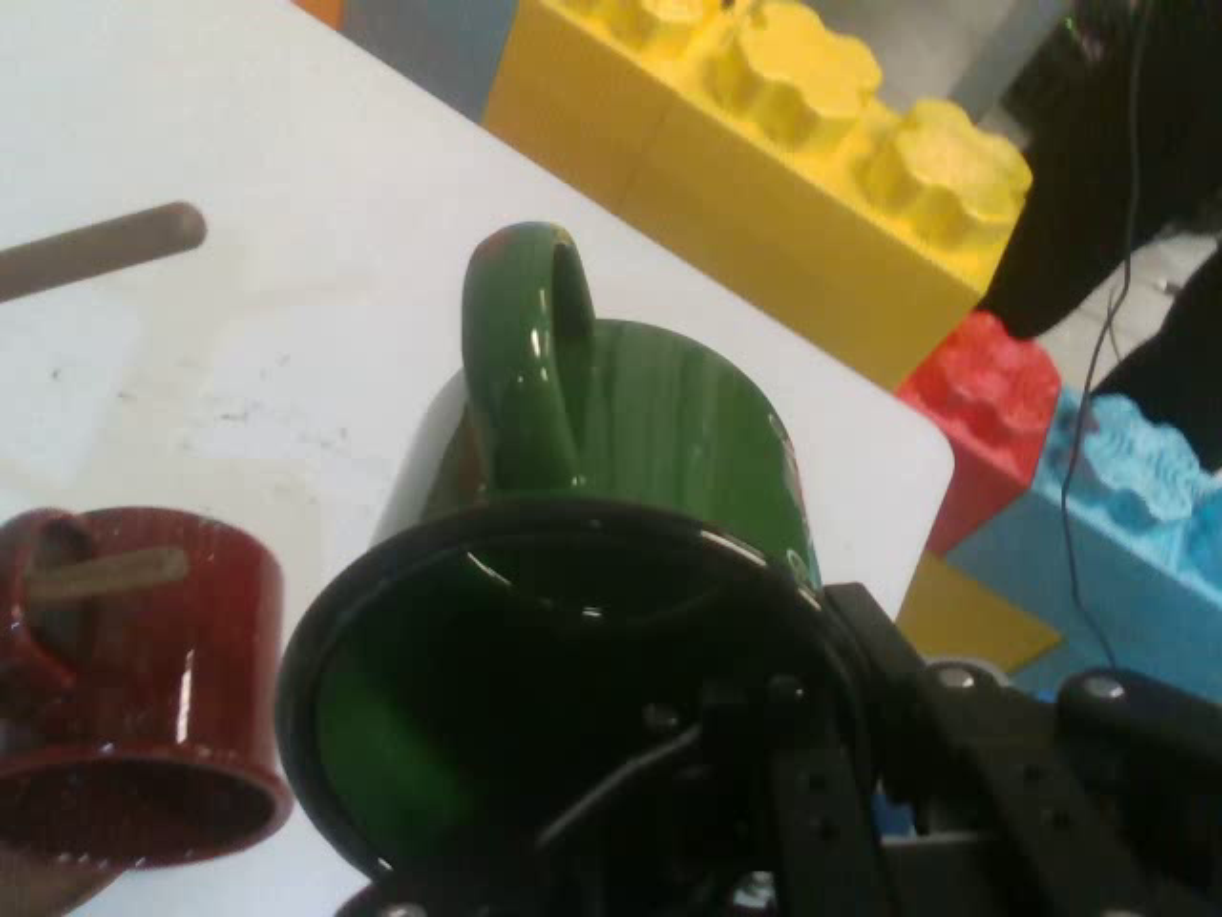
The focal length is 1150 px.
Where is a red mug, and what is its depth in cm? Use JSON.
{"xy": [136, 669], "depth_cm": 33.7}
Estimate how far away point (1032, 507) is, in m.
1.061
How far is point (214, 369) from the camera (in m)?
0.548
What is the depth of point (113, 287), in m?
0.553
